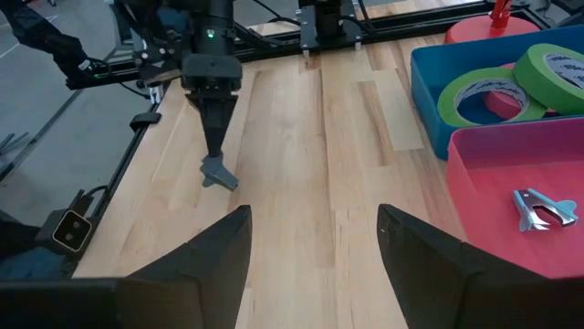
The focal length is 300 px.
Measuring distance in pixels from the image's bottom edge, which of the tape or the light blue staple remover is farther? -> the tape
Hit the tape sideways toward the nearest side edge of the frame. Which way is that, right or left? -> right
